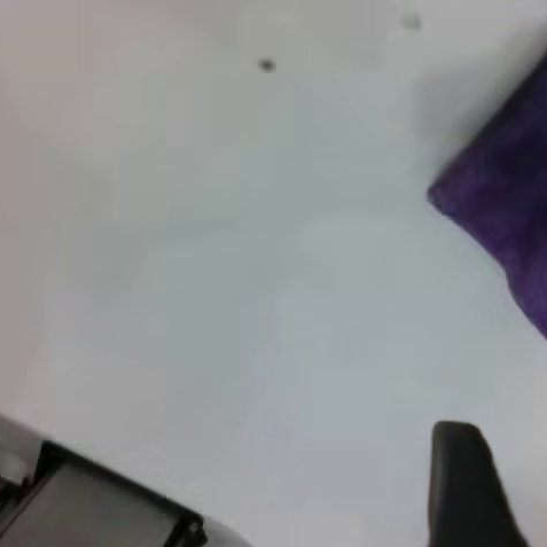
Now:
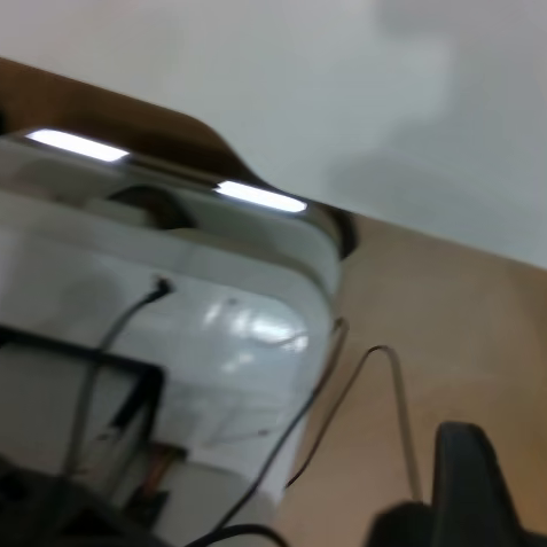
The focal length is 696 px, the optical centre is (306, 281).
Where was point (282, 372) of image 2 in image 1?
out of view
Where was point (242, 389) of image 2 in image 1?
out of view
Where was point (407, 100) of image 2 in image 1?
out of view
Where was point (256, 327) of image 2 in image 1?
out of view
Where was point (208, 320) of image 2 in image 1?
out of view
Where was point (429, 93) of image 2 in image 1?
out of view
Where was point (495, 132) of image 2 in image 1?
out of view
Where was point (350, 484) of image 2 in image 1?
out of view
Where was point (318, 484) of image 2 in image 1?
out of view
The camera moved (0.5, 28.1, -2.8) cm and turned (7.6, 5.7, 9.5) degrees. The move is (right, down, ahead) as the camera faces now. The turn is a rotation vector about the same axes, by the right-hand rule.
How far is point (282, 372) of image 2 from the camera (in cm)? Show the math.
Match in image 1: out of view, so can't triangulate
Depth: about 45.2 cm
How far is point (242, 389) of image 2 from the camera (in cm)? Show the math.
Match in image 1: out of view, so can't triangulate
Depth: about 46.1 cm
